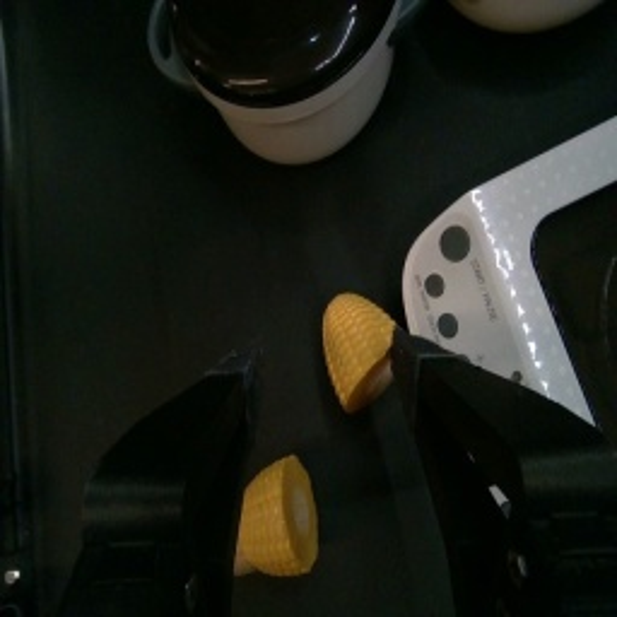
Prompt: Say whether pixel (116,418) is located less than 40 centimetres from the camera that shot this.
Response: yes

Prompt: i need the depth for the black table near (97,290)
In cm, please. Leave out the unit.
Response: 24

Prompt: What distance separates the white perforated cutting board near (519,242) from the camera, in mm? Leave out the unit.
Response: 155

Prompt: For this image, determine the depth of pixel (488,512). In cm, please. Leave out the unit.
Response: 10

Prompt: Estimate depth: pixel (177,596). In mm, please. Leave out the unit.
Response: 67

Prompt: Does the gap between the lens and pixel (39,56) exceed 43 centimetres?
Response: no

